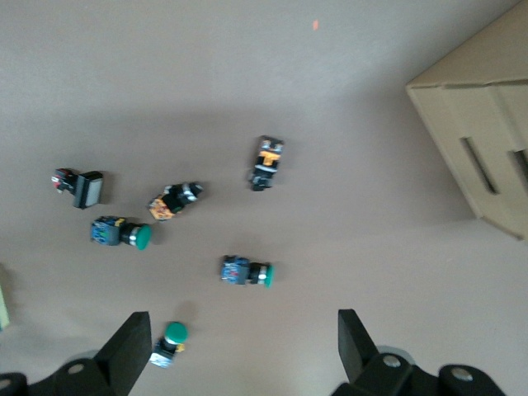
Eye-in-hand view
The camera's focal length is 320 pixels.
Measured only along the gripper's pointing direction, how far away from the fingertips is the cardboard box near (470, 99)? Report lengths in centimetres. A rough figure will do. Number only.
16
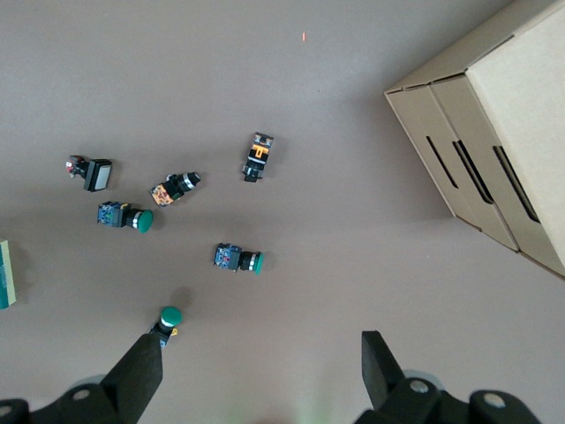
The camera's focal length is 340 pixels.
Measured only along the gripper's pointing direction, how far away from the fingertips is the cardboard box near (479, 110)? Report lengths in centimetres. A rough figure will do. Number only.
15
